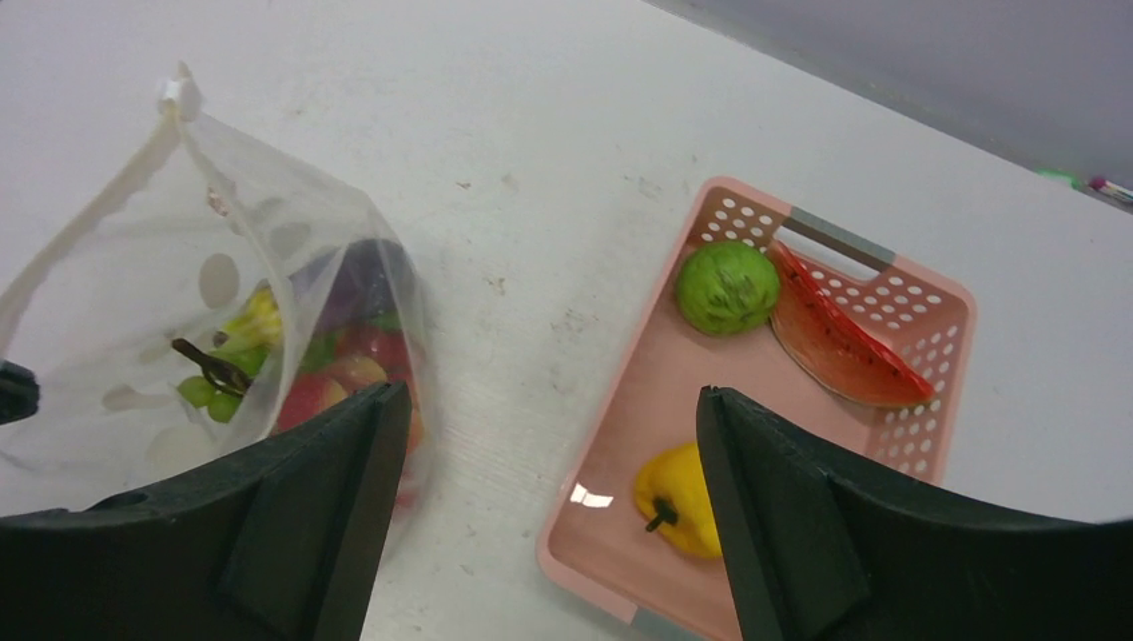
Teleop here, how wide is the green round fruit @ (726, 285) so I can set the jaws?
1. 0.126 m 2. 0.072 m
2
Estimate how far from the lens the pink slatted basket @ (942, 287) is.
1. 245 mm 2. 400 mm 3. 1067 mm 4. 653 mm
2
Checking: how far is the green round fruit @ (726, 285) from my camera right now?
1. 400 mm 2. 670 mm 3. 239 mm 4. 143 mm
1
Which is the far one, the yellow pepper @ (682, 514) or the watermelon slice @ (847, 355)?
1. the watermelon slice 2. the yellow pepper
1
